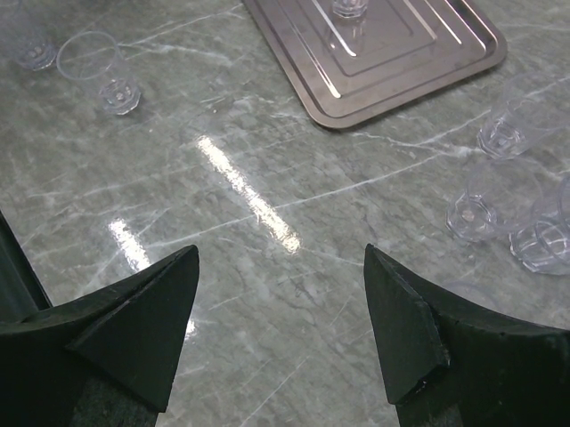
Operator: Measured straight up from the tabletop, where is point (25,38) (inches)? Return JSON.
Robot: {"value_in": 0.7}
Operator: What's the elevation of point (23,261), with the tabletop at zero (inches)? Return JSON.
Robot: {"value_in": 0.0}
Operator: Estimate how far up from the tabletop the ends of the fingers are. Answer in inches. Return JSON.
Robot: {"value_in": 7.8}
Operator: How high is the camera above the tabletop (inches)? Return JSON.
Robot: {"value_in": 13.6}
